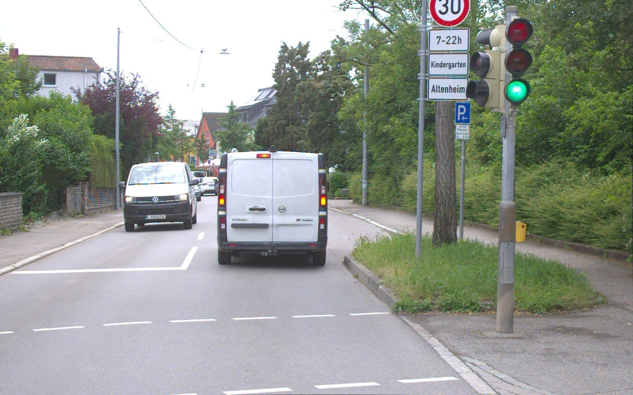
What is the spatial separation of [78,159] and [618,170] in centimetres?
2016

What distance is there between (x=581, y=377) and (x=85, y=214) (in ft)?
103

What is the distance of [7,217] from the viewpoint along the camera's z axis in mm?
26325

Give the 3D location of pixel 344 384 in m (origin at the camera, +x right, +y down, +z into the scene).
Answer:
(0.23, 1.44, 8.60)

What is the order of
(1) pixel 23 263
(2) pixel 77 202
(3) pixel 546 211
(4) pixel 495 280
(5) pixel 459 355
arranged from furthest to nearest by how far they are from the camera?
1. (2) pixel 77 202
2. (3) pixel 546 211
3. (1) pixel 23 263
4. (4) pixel 495 280
5. (5) pixel 459 355

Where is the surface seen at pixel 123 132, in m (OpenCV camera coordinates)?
(-9.38, -3.00, 55.39)

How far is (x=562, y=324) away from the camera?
1218cm

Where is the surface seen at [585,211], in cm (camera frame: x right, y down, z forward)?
(522, 35, 2181)

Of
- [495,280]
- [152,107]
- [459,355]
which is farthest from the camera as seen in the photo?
[152,107]

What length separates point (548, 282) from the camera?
44.9 feet

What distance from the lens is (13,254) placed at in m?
21.9

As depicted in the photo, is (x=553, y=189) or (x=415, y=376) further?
(x=553, y=189)

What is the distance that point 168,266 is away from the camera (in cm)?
1924

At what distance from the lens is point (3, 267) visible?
19.0 metres

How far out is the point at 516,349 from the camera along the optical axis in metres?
10.5

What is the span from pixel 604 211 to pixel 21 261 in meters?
10.7

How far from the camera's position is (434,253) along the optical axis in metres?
16.9

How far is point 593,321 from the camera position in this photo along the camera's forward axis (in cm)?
1247

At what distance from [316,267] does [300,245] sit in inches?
56.9

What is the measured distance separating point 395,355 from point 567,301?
366 cm

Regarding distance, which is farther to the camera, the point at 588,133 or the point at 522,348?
the point at 588,133

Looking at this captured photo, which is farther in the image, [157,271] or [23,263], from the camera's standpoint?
[23,263]

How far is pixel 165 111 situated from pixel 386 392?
4972 cm
